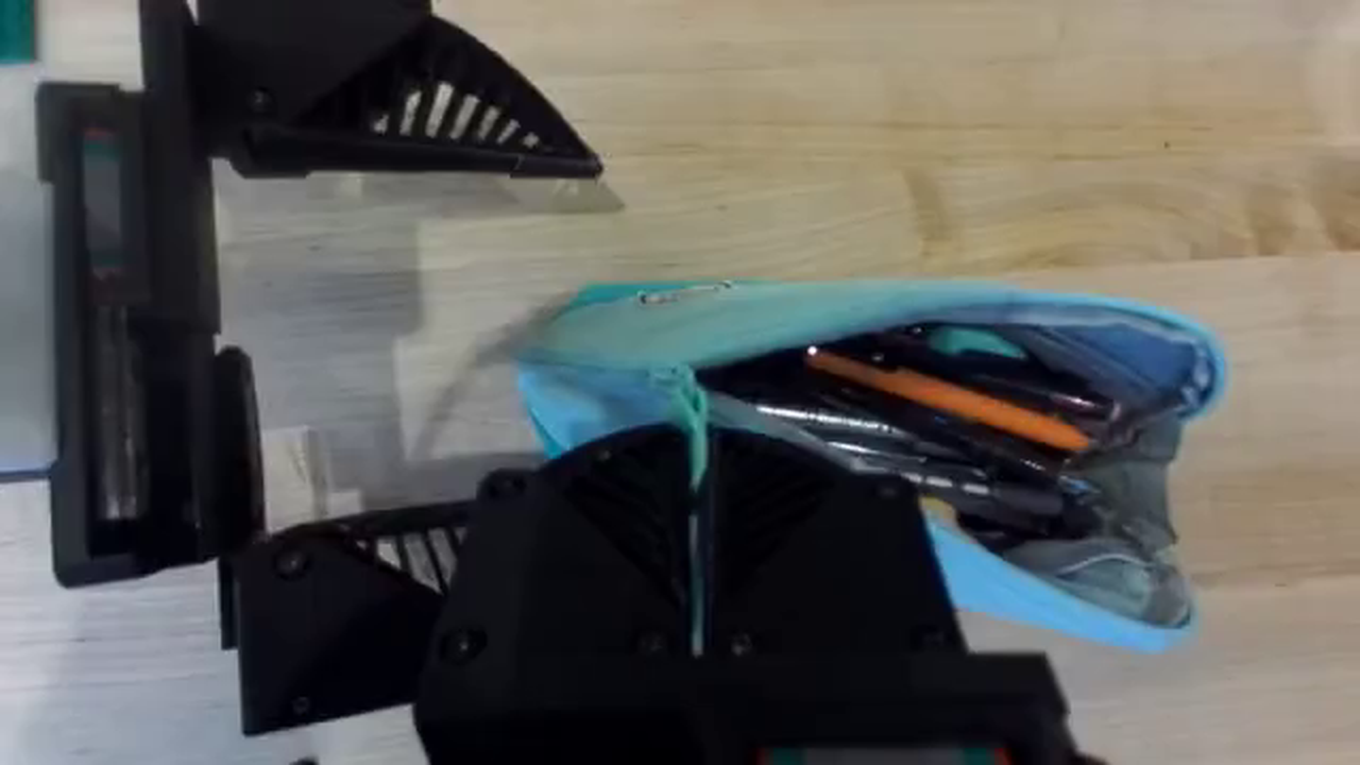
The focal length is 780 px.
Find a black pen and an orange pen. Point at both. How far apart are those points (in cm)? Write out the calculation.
Black pen: pixel (936, 460), depth ~ 27.6 cm
Orange pen: pixel (944, 398), depth ~ 26.7 cm
Difference in the image plane ~ 2.2 cm
Depth difference = 27.6 - 26.7 = 0.9 cm
Straight-line distance = sqrt(difference in the image plane**2 + depth difference**2) = sqrt(2.2**2 + 0.9**2) = 2.4 cm
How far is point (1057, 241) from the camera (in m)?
0.327
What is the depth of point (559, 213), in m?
0.312
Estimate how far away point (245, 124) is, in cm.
17.8
